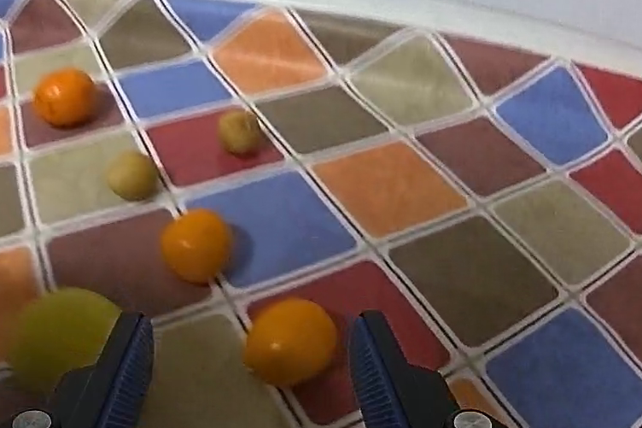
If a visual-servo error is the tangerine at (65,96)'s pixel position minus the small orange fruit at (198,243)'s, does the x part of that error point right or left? Left
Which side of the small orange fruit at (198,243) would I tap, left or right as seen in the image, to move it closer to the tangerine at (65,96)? Right
